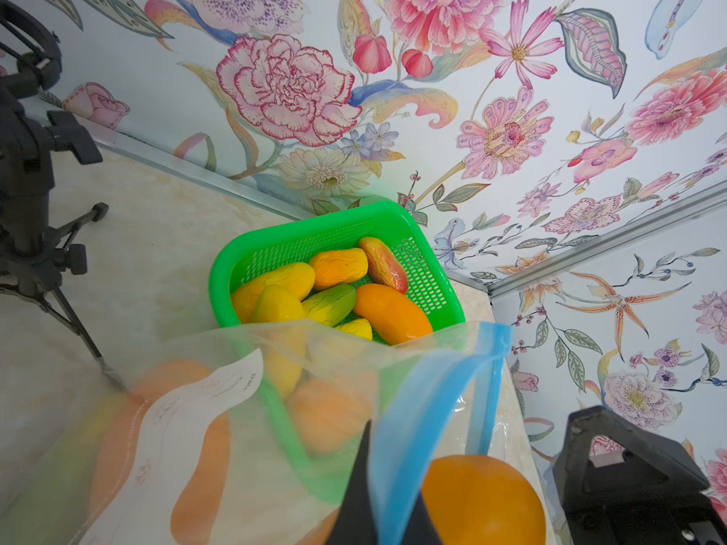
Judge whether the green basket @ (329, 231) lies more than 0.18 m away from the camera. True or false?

True

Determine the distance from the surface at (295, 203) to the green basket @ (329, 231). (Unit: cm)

That's roughly 14.7 cm.

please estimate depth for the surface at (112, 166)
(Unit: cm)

Somewhere near 35.1 cm.

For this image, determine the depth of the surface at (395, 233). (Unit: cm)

About 53.2 cm from the camera.

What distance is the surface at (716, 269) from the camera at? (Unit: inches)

22.7 in or so.

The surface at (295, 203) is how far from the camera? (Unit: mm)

Somewhere near 524 mm.

